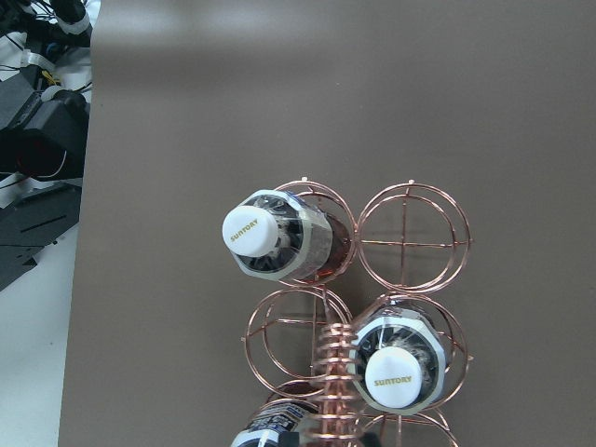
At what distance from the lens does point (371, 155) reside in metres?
0.47

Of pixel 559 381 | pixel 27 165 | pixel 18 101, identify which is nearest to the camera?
pixel 559 381

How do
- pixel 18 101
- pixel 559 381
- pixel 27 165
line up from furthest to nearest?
pixel 27 165 → pixel 18 101 → pixel 559 381

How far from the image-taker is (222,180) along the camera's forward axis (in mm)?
486

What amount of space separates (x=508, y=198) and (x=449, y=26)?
0.20 meters

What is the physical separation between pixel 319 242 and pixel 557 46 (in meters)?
0.36

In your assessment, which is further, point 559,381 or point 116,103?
point 116,103

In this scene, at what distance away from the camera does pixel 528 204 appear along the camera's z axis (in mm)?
453

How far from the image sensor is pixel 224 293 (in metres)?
0.48

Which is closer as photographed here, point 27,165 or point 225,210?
point 225,210

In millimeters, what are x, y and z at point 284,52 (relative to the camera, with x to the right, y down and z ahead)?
(-16, -196, 489)

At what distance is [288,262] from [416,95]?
0.28m

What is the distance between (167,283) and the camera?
0.48 metres

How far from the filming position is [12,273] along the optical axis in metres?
0.57

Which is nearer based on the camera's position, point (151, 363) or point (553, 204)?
point (553, 204)

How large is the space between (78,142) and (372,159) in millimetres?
350

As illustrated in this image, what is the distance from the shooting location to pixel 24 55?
1.901ft

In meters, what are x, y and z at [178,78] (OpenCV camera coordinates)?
(-0.138, -0.169, 0.498)

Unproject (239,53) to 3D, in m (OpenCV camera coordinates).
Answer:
(-0.067, -0.197, 0.494)

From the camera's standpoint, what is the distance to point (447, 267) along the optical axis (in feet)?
1.49

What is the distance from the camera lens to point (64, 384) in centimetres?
48.8

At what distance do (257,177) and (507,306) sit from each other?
0.30 m

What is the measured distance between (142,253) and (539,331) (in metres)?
0.43
